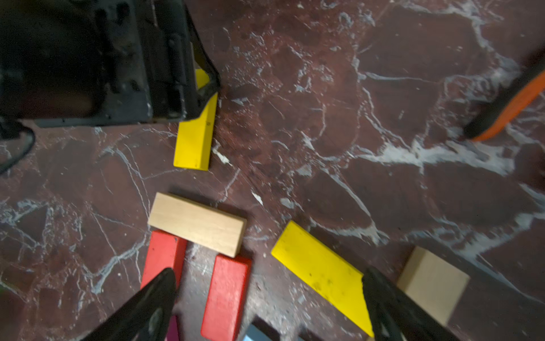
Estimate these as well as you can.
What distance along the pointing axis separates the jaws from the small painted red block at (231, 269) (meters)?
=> around 0.046 m
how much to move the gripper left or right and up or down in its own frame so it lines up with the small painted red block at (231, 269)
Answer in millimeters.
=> left 32 mm and down 56 mm
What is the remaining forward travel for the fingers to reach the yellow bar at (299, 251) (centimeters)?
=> around 4.7 cm
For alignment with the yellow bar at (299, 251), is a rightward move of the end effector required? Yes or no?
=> yes
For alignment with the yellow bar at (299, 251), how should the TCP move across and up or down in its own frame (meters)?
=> right 0.024 m and down 0.037 m
